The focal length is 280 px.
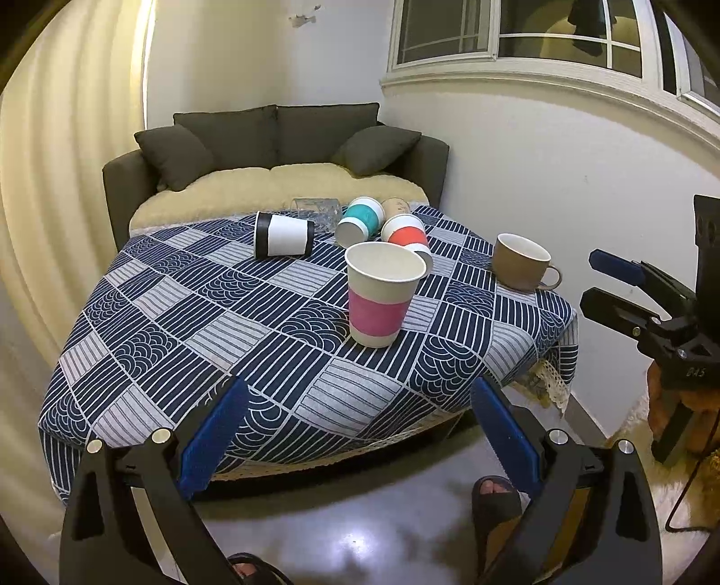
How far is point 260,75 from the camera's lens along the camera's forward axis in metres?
1.02

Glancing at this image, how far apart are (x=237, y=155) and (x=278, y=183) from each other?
40.7 centimetres

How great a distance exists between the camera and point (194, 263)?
0.39m

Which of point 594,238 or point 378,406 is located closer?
point 378,406

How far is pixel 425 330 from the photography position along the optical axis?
0.31 metres

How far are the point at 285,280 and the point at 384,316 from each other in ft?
0.59

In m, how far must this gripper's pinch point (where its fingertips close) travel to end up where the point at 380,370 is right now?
0.14

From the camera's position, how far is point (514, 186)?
0.75 meters

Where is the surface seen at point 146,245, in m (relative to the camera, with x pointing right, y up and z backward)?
(-0.444, 0.115, -0.440)

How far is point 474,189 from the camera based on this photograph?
3.013 feet

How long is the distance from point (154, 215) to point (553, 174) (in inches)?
49.13

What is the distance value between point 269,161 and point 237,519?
141.1 cm

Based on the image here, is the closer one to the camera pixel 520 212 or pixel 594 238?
pixel 594 238

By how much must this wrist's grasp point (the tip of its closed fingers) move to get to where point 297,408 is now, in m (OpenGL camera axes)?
(-0.055, -0.057, -0.091)

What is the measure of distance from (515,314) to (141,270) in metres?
0.60

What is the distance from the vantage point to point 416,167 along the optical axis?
3.467ft

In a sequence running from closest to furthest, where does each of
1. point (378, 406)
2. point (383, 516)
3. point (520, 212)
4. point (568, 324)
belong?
point (378, 406) → point (568, 324) → point (383, 516) → point (520, 212)

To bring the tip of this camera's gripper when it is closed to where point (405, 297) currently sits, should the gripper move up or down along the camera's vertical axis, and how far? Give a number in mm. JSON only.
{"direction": "up", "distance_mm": 39}

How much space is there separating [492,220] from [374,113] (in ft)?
2.89

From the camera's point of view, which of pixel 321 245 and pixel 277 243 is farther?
pixel 321 245

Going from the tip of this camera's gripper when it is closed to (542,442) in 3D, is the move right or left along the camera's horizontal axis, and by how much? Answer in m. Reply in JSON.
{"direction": "right", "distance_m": 0.057}

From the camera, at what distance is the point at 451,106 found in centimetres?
88.6

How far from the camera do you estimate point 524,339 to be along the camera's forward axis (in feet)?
1.05

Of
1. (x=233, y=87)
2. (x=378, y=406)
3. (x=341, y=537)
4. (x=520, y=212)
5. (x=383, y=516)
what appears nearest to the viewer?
(x=378, y=406)

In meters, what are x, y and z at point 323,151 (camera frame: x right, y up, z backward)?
(-0.191, 0.753, -1.242)

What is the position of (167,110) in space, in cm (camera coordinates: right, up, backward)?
(-103.9, 102.4, -93.7)

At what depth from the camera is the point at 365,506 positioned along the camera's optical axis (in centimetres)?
46.8
